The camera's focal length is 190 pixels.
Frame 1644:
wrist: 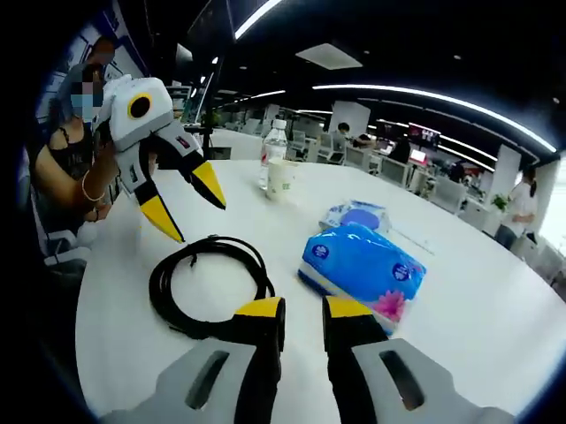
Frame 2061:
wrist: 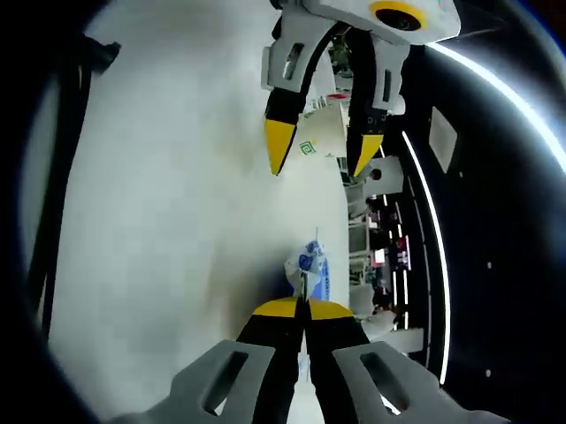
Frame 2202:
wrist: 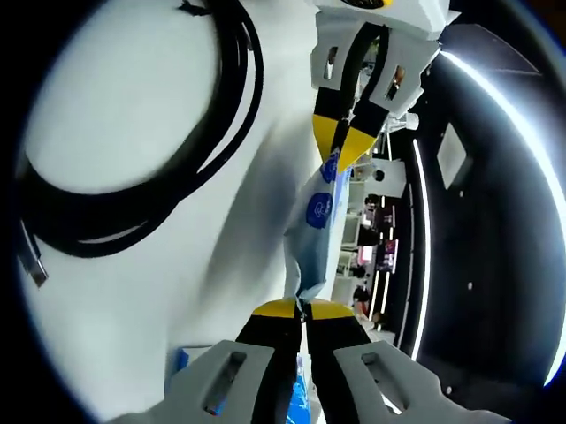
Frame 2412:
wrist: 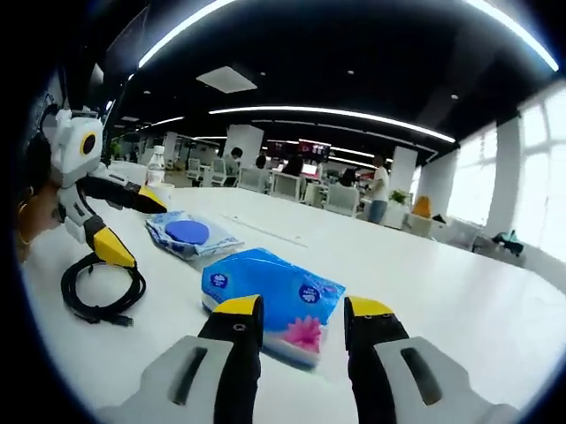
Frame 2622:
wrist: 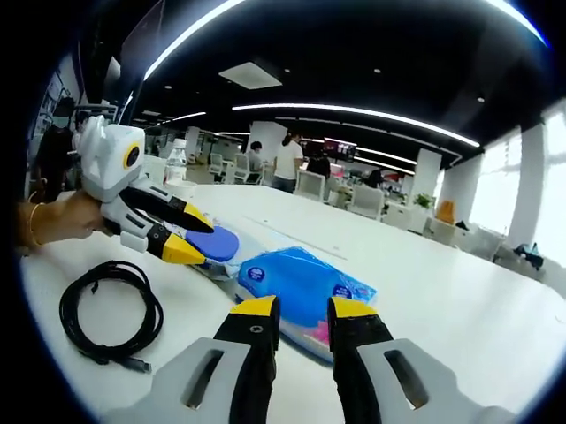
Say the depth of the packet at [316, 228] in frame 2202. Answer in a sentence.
I'd say 12 centimeters.
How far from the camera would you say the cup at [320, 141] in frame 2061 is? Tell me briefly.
20 centimeters, roughly.
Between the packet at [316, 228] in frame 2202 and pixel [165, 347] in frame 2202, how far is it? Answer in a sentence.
It comes to 12 centimeters.
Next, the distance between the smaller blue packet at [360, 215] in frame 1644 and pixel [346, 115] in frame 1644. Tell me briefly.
~525 centimeters
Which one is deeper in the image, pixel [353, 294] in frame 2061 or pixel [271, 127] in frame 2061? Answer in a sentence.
Pixel [353, 294] in frame 2061 is further.
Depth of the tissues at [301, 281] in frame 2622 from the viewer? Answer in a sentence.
The tissues at [301, 281] in frame 2622 sits about 17 centimeters away.
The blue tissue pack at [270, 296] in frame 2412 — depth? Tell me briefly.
About 16 centimeters from the camera.
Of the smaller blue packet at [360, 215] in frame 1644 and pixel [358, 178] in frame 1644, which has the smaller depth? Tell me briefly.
The smaller blue packet at [360, 215] in frame 1644, I think.
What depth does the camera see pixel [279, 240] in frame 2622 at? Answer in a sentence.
It's 40 centimeters away.
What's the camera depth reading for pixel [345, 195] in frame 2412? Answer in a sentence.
I'd estimate 303 centimeters.
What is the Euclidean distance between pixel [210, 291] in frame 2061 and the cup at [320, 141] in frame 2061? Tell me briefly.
Straight line: 18 centimeters.
